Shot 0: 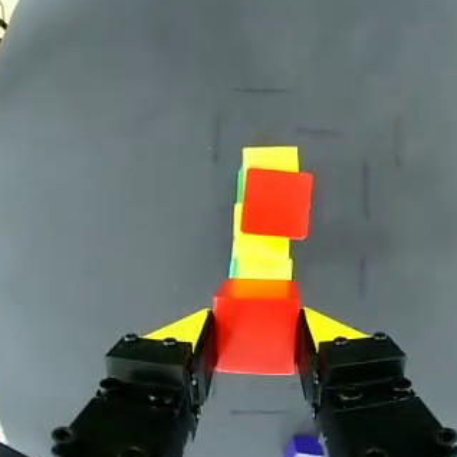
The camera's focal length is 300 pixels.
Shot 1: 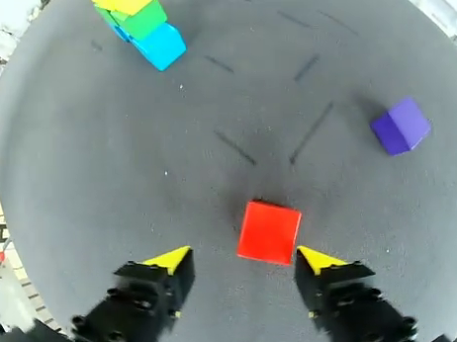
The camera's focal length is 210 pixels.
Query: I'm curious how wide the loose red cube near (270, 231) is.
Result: 2.9 centimetres
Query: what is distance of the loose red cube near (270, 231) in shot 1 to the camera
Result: 10.4 centimetres
